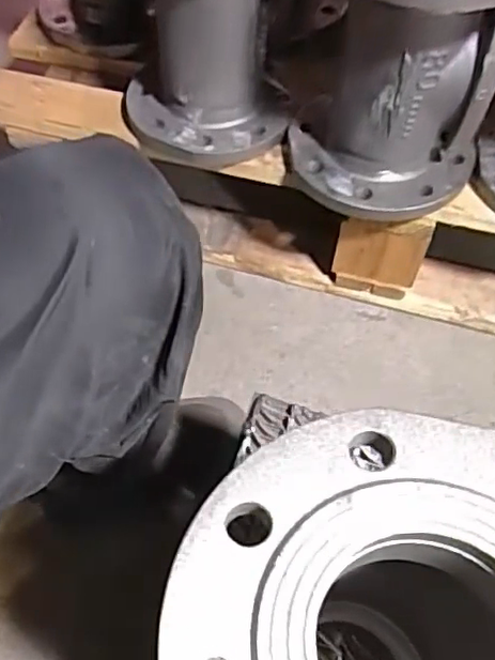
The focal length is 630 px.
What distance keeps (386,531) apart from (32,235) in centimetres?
19.2

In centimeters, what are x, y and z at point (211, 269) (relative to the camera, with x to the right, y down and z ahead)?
(-5.3, -7.3, 85.5)

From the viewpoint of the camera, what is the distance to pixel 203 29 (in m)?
0.65

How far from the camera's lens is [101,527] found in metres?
0.66

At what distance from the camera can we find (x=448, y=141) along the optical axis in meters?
0.68

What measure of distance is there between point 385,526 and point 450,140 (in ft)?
1.74

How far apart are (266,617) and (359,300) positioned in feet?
2.11

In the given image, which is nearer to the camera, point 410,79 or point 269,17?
point 410,79

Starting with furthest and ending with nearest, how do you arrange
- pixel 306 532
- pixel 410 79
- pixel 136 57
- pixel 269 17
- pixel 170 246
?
pixel 136 57, pixel 269 17, pixel 410 79, pixel 170 246, pixel 306 532

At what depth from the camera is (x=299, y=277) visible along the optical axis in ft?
2.74

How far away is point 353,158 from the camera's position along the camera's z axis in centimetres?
68.3

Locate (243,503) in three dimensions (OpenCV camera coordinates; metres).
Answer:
(-0.002, 0.071, 0.246)

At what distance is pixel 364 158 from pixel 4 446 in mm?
494

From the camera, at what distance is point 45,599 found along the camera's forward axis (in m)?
0.61

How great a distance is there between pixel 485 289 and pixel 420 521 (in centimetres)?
62.5

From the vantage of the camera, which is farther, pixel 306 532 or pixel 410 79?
pixel 410 79

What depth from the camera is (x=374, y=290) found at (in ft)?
2.66

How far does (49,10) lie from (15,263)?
71.0 cm

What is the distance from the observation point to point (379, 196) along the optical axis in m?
0.69

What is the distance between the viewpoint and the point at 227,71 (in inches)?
27.31

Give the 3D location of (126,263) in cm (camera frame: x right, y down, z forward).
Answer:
(-5.5, -2.7, 28.3)

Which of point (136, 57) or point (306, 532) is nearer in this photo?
point (306, 532)

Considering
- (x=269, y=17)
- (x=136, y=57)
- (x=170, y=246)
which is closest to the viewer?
(x=170, y=246)
